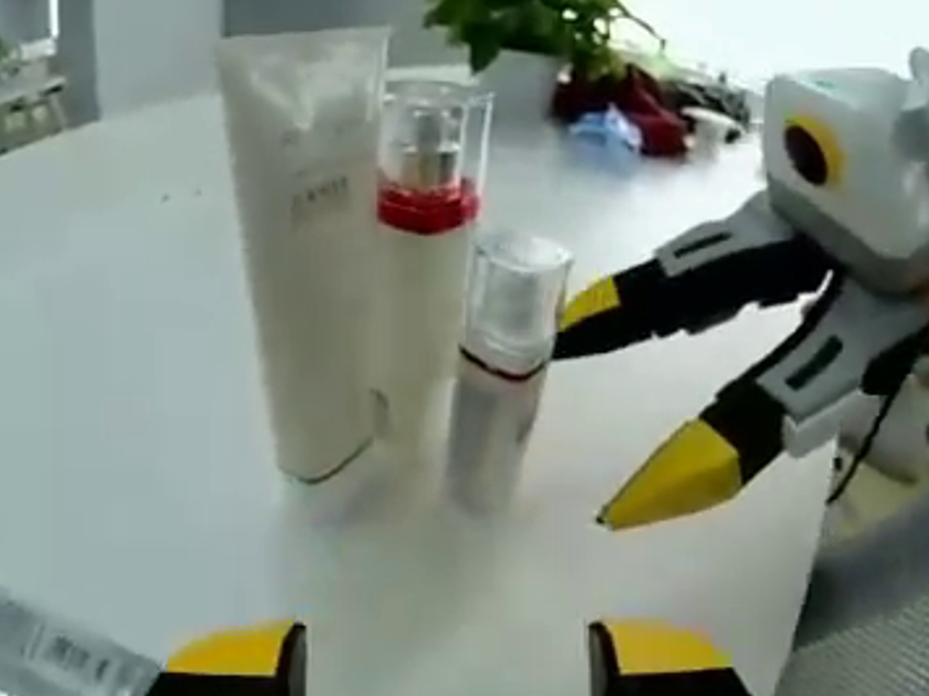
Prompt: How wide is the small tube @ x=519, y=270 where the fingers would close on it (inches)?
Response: Around 1 in, I'd say.

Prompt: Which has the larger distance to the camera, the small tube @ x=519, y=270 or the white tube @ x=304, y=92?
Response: The small tube sits farther back.

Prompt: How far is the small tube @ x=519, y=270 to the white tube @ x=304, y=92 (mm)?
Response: Around 86 mm.

